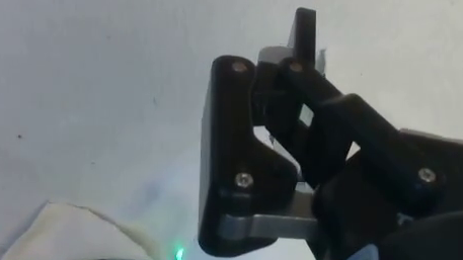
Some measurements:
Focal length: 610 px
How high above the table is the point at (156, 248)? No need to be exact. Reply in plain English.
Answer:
It's 2 centimetres up.
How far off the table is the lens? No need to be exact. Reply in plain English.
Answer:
It's 42 centimetres up.
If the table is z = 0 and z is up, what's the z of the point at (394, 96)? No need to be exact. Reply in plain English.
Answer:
It's 0 centimetres up.
